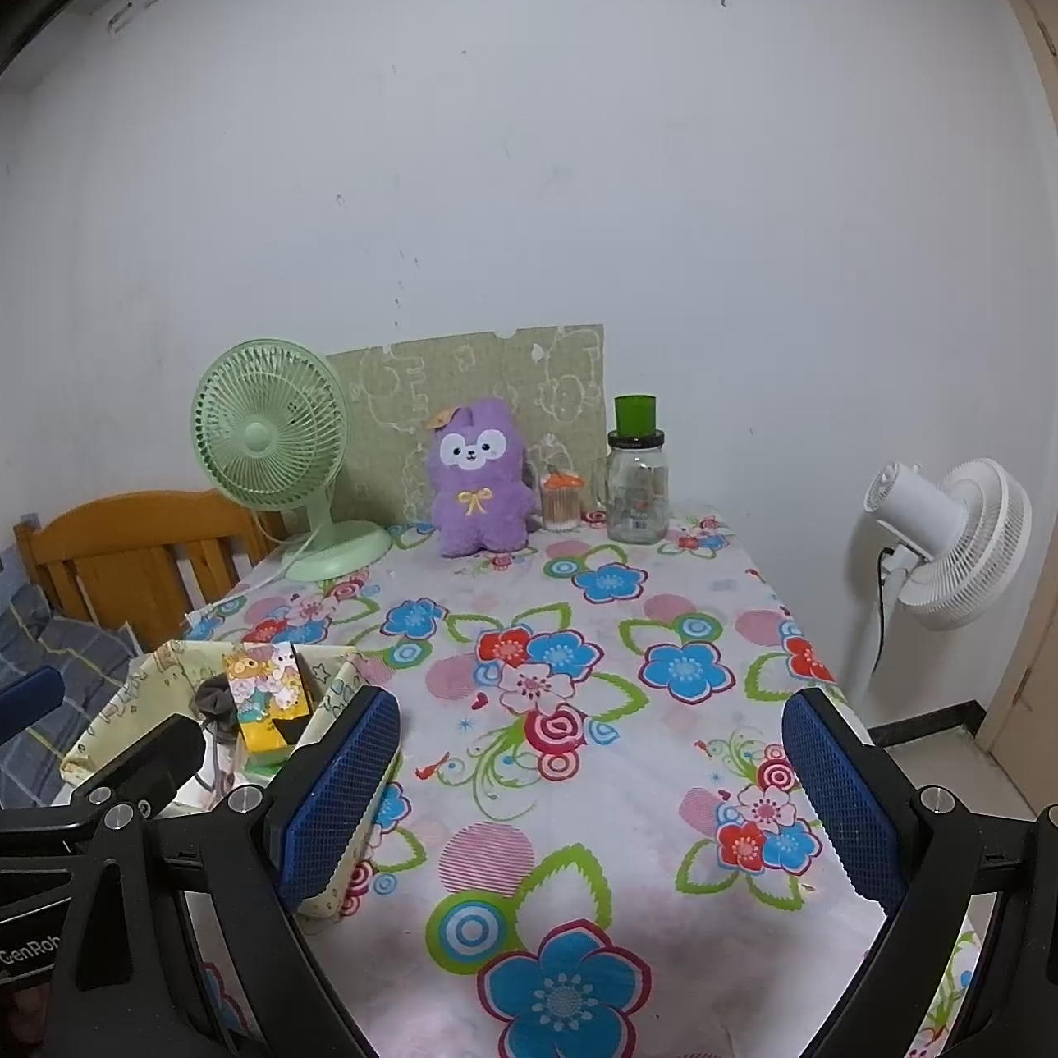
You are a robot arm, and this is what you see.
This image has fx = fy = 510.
What's the spatial distance between the white fan @ (964, 529) and the purple plush toy @ (477, 455)? A rough figure will do.
Approx. 72 centimetres.
Edge to edge, how wide is the purple plush toy @ (477, 455)? A rough figure will do.
Approx. 13 centimetres.
